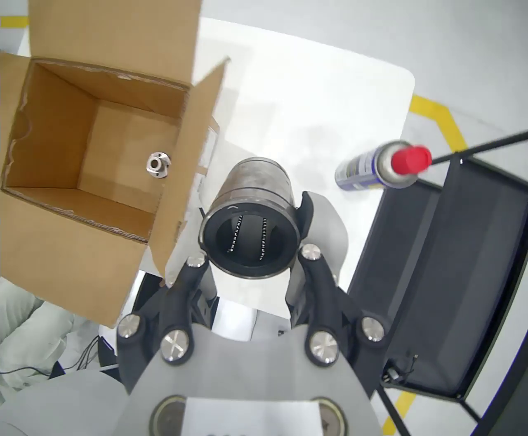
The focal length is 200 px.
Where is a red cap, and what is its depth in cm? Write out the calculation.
Position in the image: (411, 160)
Opposite edges: (410, 146), (412, 174)
Apparent size = sqrt((412 - 410)^2 + (174 - 146)^2) = 28 px
Physical size: about 3.3 cm
Depth = focal length * physical size / apparent size = 200 * 3.3 / 28 = 23.6 cm
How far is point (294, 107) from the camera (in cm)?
41.5
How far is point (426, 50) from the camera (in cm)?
97.6
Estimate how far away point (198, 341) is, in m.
0.060
